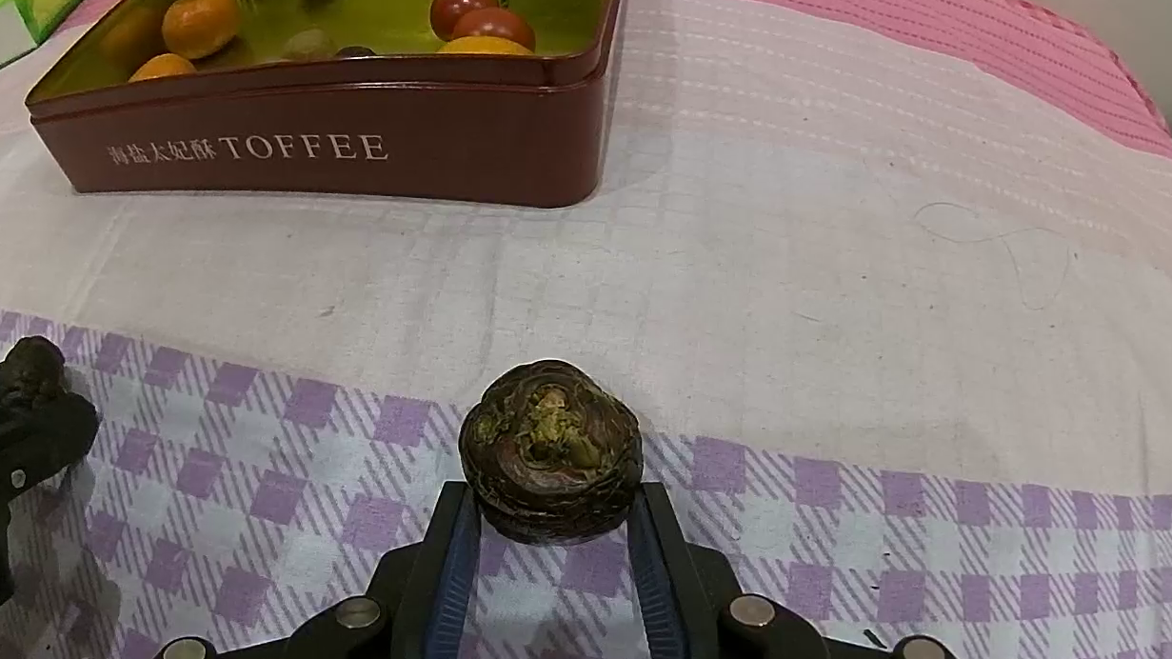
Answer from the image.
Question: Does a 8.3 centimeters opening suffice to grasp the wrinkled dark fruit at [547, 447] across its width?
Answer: yes

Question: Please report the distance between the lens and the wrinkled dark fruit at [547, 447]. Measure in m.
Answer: approximately 0.112 meters

